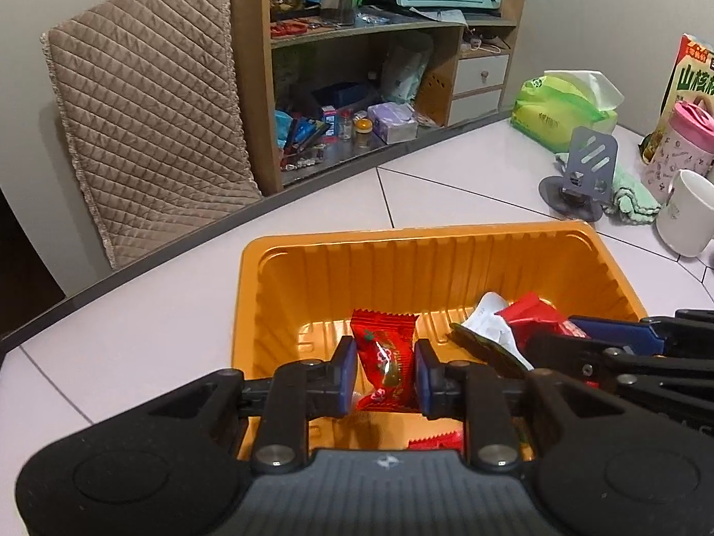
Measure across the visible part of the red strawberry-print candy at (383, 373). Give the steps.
Physical size ≈ 4.1 cm
Opposite edges: (383, 312), (384, 412)
Apparent size = sqrt((384 - 383)^2 + (412 - 312)^2) = 100 px
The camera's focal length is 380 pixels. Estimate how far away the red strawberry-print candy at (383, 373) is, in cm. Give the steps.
Depth = focal length * physical size / apparent size = 380 * 4.1 / 100 = 15.6 cm
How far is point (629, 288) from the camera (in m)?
0.24
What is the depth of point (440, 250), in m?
0.27
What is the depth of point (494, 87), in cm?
121.7
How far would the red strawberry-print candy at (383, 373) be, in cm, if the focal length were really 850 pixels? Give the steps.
Depth = focal length * physical size / apparent size = 850 * 4.1 / 100 = 34.8 cm
